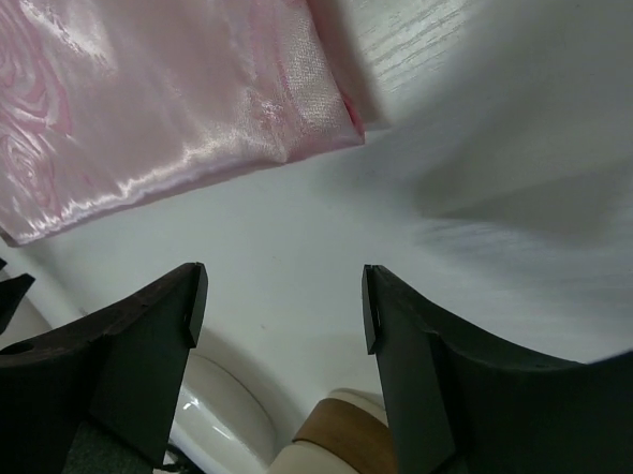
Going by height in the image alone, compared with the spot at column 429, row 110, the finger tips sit lower.
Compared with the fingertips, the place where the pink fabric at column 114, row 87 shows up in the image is higher.
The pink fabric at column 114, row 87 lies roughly 14 cm from the fingertips.
